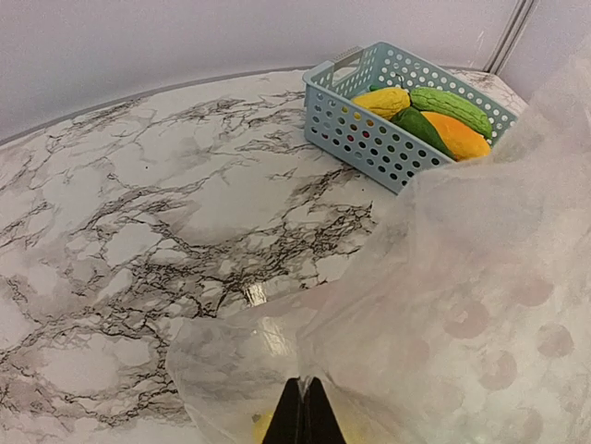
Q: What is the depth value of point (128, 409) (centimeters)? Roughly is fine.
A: 19 cm
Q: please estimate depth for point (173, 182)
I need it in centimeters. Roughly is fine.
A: 31 cm
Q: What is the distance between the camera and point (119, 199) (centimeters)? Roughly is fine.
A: 29 cm
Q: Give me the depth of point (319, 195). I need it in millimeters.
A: 323 mm
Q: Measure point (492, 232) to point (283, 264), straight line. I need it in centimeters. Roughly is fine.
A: 20 cm
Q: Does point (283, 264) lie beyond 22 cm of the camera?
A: yes
